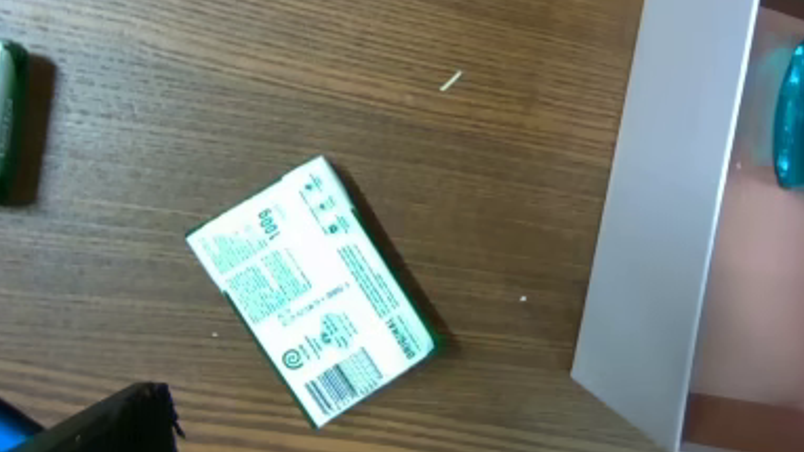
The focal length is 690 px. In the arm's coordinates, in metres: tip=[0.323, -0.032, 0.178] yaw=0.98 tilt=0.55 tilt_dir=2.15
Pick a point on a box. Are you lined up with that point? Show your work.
Box: pixel (316, 295)
Going straight down, the gripper lands at: (398, 283)
Error right in the image ≈ -0.029 m
Error up in the image ≈ -0.004 m
Image right, in the arm's axes = (cos(yaw), sin(yaw)) = (cos(0.98), sin(0.98)) = (0.557, 0.830)
Image up, in the arm's axes = (-sin(yaw), cos(yaw)) = (-0.830, 0.557)
Move = error right × image right + error up × image up = -0.029 × (0.557, 0.830) + (-0.004) × (-0.830, 0.557) = (-0.013, -0.026) m
New position = tip + move = (0.323, -0.032) + (-0.013, -0.026) = (0.310, -0.058) m
Distance to move = √((-0.013)² + (-0.026)²) = 0.029 m
Lined up (within 0.02 m)? 0.029 ≥ 0.02, so no
